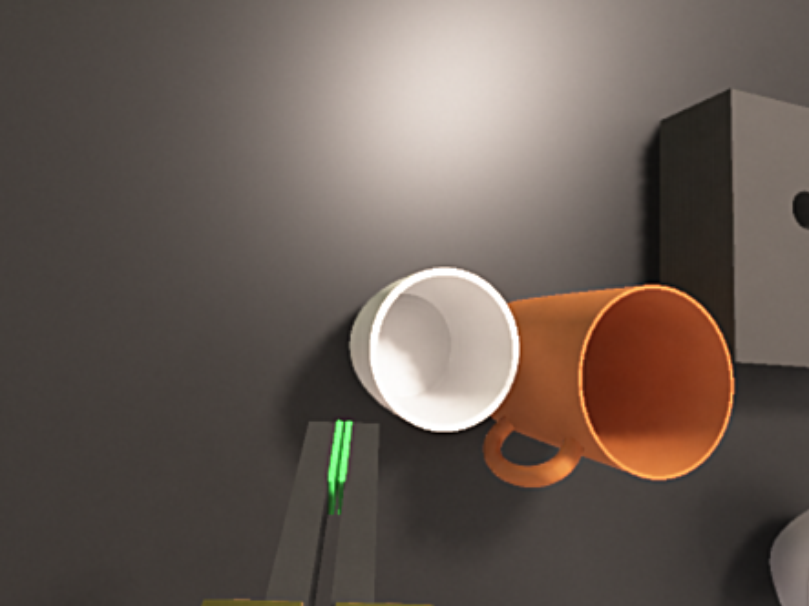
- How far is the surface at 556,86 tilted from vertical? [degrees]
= 90
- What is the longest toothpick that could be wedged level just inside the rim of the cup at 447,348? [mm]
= 75
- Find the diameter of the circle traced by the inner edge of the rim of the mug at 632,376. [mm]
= 89
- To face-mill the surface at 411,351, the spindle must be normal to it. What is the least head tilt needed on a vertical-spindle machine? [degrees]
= 0
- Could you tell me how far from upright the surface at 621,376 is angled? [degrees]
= 1
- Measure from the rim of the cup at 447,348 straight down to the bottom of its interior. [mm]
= 66
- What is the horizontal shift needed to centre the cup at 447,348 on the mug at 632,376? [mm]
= 93
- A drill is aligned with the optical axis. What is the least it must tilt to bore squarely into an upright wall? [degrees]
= 71
